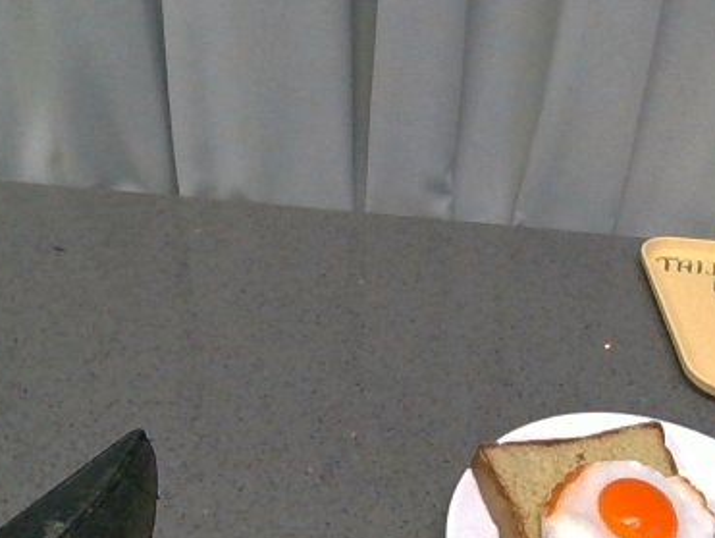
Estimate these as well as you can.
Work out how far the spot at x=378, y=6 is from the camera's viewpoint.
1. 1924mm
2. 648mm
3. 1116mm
2
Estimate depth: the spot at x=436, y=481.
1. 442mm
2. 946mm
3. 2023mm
1
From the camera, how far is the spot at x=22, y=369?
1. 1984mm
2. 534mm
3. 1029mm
2
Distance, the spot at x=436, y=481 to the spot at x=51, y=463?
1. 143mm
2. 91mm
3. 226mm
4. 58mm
3
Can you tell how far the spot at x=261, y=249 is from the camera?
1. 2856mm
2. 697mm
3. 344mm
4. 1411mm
2
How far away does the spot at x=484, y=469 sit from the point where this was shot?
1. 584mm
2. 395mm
2
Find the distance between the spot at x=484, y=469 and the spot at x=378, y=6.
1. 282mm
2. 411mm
2
